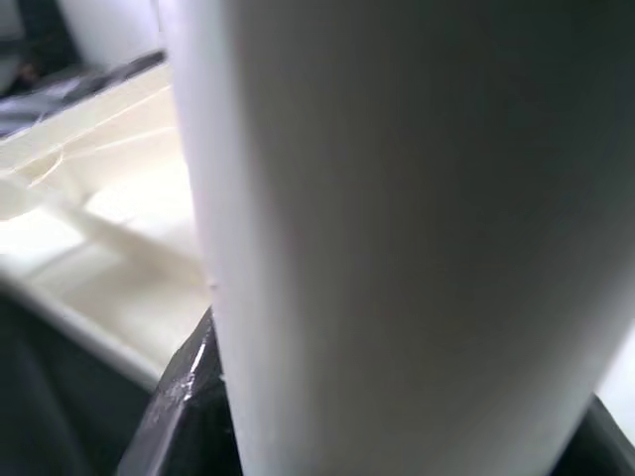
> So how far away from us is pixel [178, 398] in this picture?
Depth: 0.060 m.
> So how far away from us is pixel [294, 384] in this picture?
Depth: 0.060 m.
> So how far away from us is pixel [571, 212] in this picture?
Depth: 0.049 m.
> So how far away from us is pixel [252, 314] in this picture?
Depth: 0.060 m.
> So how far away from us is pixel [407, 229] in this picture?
Depth: 0.050 m.
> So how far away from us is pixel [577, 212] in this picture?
Depth: 0.049 m.
